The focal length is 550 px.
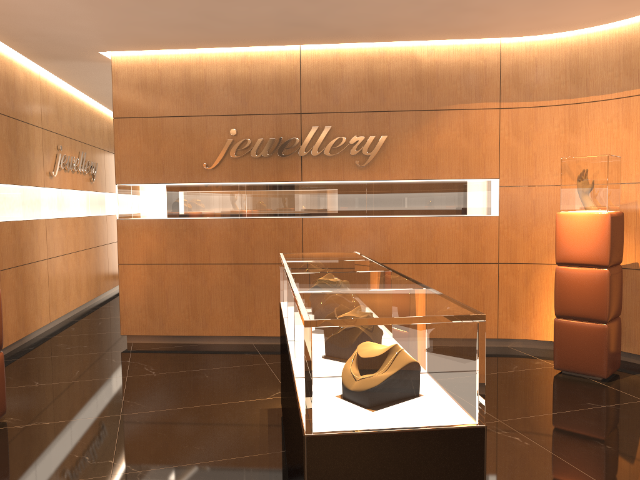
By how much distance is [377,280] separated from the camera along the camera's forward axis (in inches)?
104

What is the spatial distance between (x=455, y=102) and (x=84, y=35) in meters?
3.90

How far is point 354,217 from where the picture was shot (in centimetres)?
614

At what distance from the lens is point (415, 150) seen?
603cm

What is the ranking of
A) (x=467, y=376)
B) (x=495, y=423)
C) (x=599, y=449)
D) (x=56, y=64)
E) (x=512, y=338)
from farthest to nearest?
1. (x=56, y=64)
2. (x=512, y=338)
3. (x=495, y=423)
4. (x=599, y=449)
5. (x=467, y=376)

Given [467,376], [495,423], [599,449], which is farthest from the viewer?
[495,423]

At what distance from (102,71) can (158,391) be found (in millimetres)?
4345

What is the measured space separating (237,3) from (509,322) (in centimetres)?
424

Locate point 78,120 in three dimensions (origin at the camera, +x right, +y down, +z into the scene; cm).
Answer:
(-368, -181, 843)

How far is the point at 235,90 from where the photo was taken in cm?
615

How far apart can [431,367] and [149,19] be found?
4.54 m

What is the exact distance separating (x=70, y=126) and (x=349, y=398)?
7613 mm

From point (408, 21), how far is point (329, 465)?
4.51 metres

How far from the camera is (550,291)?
5914 millimetres

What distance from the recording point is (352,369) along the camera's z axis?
70.3 inches

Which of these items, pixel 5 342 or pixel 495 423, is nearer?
pixel 495 423

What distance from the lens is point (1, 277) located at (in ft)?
19.3

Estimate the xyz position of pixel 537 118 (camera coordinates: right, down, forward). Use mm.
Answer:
(2296, -1285, 5858)

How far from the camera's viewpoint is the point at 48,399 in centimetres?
460

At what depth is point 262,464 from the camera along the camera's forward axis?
3.41 metres

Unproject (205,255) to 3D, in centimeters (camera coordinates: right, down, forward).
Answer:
(-130, 18, 630)

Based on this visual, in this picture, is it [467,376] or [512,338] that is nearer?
[467,376]

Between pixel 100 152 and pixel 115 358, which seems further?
pixel 100 152
